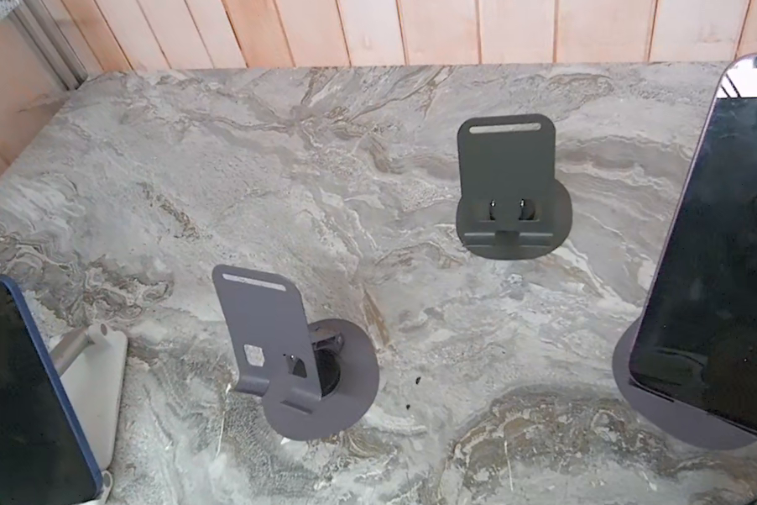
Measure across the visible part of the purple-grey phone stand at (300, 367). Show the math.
True size: about 10.9 cm
Opposite edges: (225, 317), (366, 411)
Size in pixels = sqrt((366 - 225)^2 + (411 - 317)^2) = 169 px
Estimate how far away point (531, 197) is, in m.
0.36
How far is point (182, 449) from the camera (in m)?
0.38
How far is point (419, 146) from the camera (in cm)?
49.4
